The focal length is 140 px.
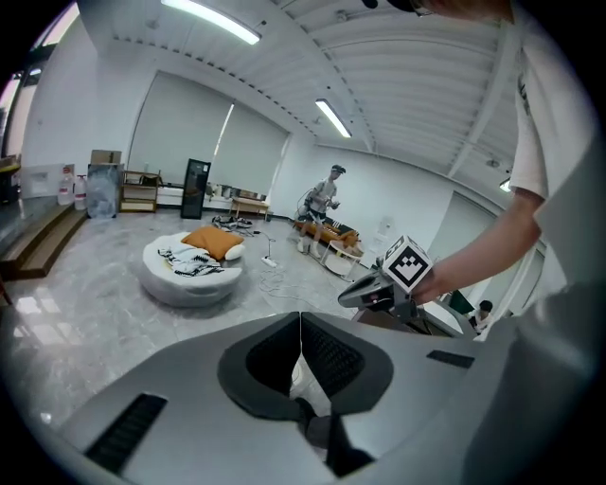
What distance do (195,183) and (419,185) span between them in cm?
462.0

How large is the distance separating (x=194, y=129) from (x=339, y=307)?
3.995m

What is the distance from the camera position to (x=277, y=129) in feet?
10.481

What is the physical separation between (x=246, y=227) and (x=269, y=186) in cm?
178.7

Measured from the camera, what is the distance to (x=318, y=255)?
2754 millimetres

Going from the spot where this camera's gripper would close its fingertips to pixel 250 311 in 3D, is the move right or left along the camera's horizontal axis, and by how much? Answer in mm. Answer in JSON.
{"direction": "left", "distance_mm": 423}

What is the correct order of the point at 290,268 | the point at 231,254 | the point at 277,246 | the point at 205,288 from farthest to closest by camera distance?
the point at 277,246 > the point at 290,268 > the point at 231,254 > the point at 205,288

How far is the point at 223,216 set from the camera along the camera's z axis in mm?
2806

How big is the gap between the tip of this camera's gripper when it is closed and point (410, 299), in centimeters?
22.9

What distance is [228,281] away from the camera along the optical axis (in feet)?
3.389

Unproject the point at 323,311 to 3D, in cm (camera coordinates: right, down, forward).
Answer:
(25.8, 72.4, 144.4)

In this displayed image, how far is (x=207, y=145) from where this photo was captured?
7.763 ft

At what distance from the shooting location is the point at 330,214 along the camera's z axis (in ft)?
13.053

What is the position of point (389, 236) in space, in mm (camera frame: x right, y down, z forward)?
(2126, -178, 3045)

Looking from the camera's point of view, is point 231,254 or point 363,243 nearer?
point 231,254

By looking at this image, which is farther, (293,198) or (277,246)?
(293,198)

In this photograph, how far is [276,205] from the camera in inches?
167.57

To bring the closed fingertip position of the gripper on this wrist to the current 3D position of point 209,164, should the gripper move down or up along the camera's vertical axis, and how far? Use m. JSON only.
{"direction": "up", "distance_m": 1.413}

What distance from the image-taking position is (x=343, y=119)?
7.918 ft

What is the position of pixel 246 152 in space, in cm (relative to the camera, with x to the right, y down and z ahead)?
(-127.4, -221.0, 302.2)

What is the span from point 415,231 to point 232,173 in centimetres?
449.4

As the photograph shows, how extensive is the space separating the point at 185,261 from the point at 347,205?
3.708 meters

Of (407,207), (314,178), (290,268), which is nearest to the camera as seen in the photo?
(290,268)

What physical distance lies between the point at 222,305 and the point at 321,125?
168.80 inches

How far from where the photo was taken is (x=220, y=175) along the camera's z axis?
2887 millimetres

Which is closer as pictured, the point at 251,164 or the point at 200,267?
the point at 200,267

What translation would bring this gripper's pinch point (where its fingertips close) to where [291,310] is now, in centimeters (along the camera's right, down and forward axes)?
(-8.6, 58.5, 119.2)
